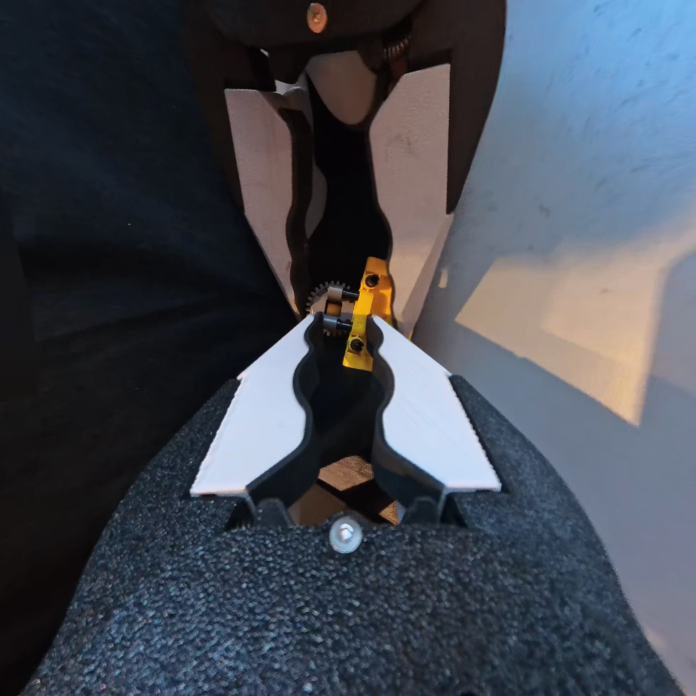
checking depth order, pixel column 231, row 63 or the gear seen at column 318, row 297 nearer the camera? Use a full sentence. Answer: Between pixel column 231, row 63 and the gear seen at column 318, row 297, the one more in the foreground is pixel column 231, row 63.
Report the point-to-point distance between pixel column 231, row 63 and the yellow beam seen at column 367, row 301. A rough figure will do. Use a full sentence. Answer: Between pixel column 231, row 63 and the yellow beam seen at column 367, row 301, the distance is 10 cm.
Estimate how far the gear seen at column 318, row 297 lies from pixel column 107, row 365 in the physical scene. A rough figure will do. Use a full sentence. Answer: Taking depth into account, pixel column 107, row 365 and the gear seen at column 318, row 297 are 9 cm apart.
